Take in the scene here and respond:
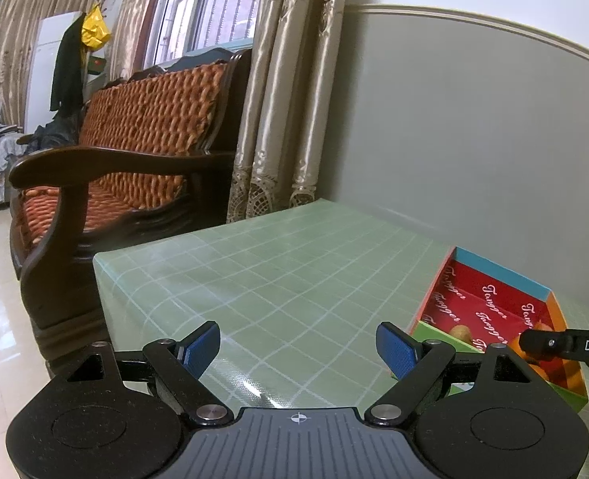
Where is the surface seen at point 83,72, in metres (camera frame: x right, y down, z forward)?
(-1.522, -1.236, 1.486)

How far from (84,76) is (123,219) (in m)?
1.82

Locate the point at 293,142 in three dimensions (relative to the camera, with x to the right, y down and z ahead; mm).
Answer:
(-4, -242, 714)

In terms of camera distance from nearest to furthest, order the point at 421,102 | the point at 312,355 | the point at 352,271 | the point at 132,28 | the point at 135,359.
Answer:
1. the point at 135,359
2. the point at 312,355
3. the point at 352,271
4. the point at 421,102
5. the point at 132,28

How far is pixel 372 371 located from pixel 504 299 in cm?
26.5

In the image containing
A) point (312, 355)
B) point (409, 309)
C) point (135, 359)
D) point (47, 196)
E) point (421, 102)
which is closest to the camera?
point (135, 359)

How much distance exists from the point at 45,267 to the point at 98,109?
138.6 centimetres

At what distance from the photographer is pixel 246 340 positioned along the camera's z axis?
0.23 meters

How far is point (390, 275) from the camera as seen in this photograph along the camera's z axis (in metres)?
0.39

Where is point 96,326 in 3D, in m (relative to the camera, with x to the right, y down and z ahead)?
(-0.489, 0.206, 0.590)

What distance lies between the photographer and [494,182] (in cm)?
52.3

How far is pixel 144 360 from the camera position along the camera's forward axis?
83mm

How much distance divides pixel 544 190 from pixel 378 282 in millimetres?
457

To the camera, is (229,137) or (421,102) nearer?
(421,102)

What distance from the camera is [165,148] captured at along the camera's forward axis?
0.85 meters

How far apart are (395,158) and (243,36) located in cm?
99.8

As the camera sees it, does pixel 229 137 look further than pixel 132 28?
No

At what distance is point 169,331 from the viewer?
222 millimetres

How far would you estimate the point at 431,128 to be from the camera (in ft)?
1.93

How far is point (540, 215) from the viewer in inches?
18.36

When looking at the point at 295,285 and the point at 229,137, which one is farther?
the point at 229,137

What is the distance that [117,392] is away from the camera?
0.193 ft

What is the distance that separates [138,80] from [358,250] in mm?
1268
